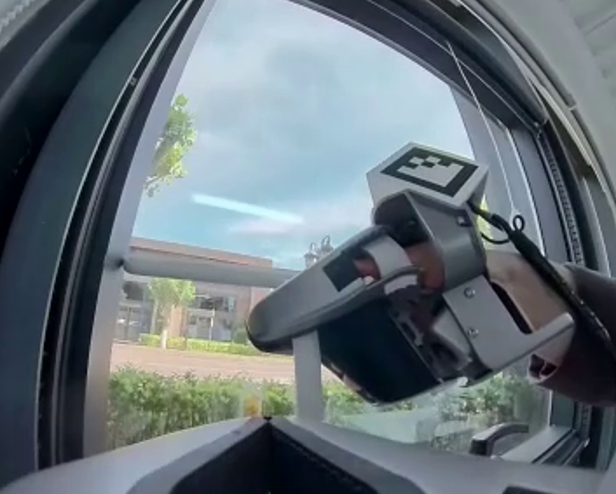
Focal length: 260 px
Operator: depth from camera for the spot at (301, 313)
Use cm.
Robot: 13.8
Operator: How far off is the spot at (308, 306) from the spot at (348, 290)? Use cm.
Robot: 2.3
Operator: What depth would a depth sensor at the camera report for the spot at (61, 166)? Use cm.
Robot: 9.0
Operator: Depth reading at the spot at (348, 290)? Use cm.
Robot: 14.0
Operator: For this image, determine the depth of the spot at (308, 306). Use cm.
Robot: 14.0
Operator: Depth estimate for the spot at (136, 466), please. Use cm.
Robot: 4.9
